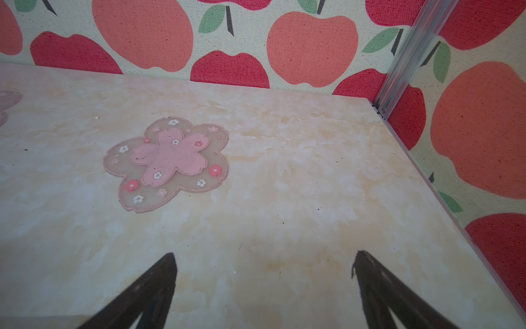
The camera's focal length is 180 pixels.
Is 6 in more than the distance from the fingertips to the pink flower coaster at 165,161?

Nope

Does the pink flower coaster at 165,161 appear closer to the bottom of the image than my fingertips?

Nope

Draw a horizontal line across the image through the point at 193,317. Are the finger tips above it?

Yep

